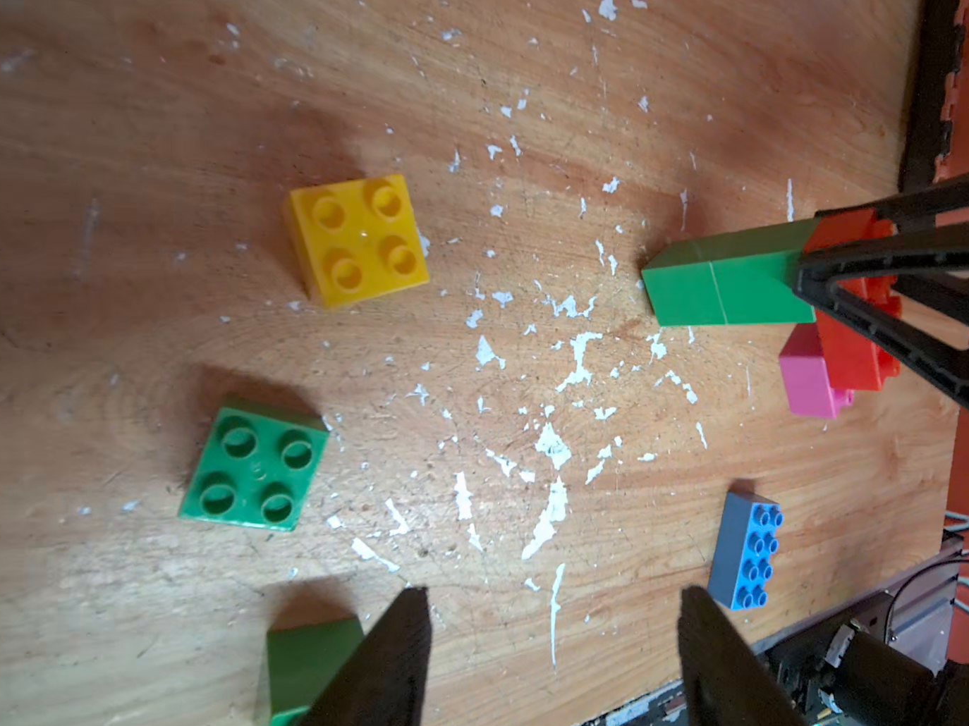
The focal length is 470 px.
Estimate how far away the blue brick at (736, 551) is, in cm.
29.1
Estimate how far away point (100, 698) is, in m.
0.144
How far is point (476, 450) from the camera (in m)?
0.206
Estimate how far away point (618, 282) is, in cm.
24.0
